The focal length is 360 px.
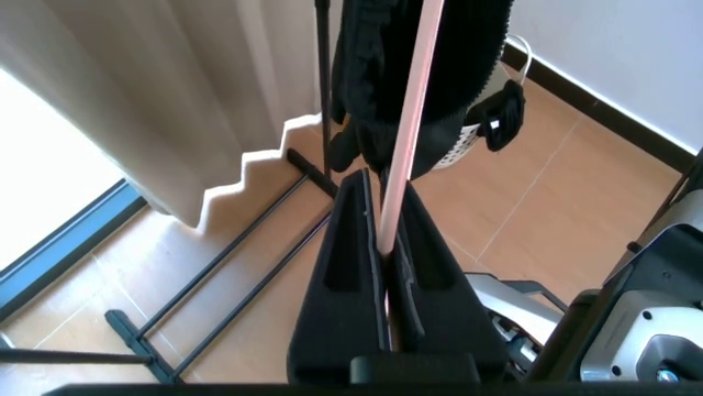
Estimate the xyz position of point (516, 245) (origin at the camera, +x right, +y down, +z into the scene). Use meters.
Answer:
(0.568, 0.159, 1.202)

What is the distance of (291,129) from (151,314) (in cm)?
77.8

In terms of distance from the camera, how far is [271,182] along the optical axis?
127.2 centimetres

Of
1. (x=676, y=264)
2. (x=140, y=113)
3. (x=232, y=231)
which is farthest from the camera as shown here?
(x=232, y=231)

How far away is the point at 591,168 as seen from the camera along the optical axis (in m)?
1.326

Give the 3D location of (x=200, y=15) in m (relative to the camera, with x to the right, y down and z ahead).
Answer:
(-0.311, -0.383, 0.745)

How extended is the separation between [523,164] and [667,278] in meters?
1.062

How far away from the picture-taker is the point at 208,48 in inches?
32.58

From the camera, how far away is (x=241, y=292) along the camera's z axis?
3.645ft

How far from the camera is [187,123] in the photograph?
2.886 ft

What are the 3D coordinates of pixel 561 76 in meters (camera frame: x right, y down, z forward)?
(0.839, -0.480, 1.394)

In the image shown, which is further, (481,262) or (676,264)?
(481,262)

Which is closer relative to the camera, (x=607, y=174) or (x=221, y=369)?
(x=221, y=369)

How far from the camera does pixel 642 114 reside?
1292 millimetres

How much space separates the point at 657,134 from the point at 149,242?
71.44 inches

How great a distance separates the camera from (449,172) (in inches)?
51.51

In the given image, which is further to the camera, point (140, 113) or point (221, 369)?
point (221, 369)

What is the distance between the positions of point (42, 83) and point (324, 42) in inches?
18.04

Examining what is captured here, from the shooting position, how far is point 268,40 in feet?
3.138

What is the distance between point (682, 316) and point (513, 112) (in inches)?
31.39

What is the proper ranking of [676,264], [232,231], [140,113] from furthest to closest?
[232,231] → [140,113] → [676,264]

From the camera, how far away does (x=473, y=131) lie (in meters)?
1.042

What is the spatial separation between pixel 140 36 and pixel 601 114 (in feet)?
5.077
